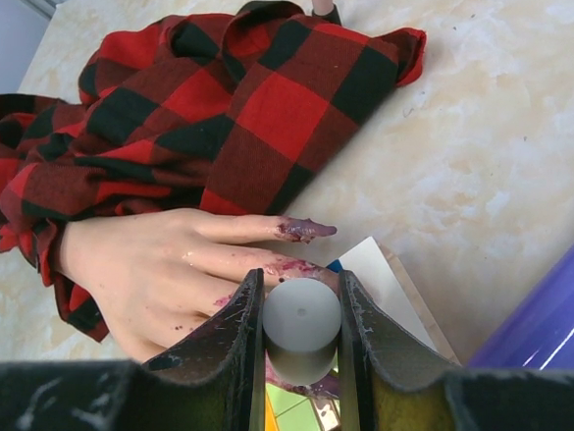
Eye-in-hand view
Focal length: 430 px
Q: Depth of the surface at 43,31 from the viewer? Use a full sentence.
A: The camera sees the surface at 43,31 at a depth of 731 millimetres.
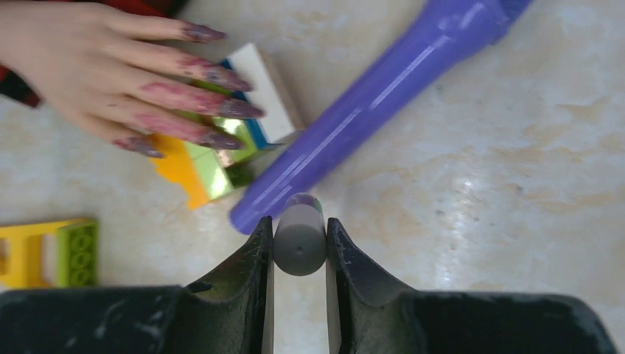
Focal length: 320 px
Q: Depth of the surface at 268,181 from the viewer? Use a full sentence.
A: The camera sees the surface at 268,181 at a depth of 215 millimetres.
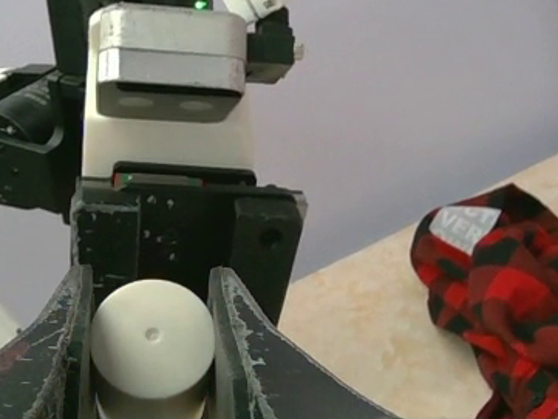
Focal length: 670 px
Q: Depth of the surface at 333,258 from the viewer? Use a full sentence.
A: The camera sees the surface at 333,258 at a depth of 924 millimetres.
